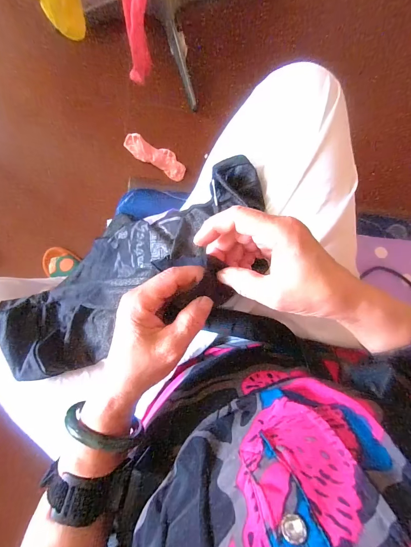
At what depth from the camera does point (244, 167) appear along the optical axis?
31.4cm

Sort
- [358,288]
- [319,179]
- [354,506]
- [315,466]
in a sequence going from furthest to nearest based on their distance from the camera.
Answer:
1. [319,179]
2. [358,288]
3. [315,466]
4. [354,506]

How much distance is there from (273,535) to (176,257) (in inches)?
9.54

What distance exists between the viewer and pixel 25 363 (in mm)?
356

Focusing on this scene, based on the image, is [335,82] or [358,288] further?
[335,82]

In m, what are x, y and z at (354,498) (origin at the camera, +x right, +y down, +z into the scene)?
(0.077, 0.116, 0.150)

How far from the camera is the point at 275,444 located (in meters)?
0.194

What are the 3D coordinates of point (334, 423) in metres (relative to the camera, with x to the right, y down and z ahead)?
(0.085, 0.099, 0.191)

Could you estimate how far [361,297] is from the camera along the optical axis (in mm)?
223

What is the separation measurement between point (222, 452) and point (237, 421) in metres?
0.028

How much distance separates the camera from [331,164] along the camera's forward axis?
317mm

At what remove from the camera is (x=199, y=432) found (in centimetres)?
24.0

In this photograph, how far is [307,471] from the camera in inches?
6.54

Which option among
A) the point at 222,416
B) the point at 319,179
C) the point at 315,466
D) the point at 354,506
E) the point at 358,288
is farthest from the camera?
the point at 319,179

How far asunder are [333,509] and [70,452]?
0.194 metres

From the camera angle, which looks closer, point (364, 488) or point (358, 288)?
point (364, 488)

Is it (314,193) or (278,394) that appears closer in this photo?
(278,394)

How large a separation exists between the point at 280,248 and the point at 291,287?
0.100ft

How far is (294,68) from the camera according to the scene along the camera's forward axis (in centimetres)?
33.4

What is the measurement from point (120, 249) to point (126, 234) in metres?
0.022

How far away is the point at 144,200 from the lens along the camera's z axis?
45.4 cm

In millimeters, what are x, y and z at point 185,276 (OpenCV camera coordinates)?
(-17, 2, 240)

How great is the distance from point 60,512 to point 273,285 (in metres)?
0.239
